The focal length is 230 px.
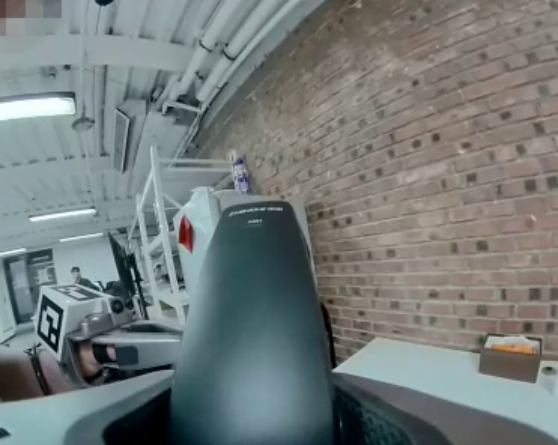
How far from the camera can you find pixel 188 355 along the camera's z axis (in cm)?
8.2

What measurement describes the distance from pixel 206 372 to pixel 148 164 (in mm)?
3239

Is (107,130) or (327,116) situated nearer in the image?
(327,116)

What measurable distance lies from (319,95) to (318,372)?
1.36 metres

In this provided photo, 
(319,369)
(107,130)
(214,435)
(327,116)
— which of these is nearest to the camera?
(214,435)

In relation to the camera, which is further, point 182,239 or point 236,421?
point 182,239

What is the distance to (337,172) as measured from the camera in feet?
3.77

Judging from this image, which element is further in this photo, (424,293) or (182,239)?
(182,239)

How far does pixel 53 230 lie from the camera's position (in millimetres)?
3169

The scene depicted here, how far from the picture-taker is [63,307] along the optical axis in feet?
0.52

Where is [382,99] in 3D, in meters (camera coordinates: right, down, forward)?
(0.457, -0.552, 0.935)

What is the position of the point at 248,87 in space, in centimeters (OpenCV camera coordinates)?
(-21.7, -105.3, 167.5)

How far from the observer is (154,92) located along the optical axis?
1959mm

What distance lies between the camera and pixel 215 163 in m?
1.68

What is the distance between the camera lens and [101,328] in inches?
7.03

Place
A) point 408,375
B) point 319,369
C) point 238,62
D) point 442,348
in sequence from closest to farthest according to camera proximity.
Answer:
point 319,369
point 408,375
point 442,348
point 238,62

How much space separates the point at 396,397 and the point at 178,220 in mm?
1235

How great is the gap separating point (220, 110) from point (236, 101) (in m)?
0.30

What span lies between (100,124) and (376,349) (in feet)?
10.72

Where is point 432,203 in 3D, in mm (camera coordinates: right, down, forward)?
(598, -91, 813)

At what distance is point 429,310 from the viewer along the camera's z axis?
0.81 m

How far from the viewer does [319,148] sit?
122.7 centimetres

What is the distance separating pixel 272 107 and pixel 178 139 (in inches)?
54.33
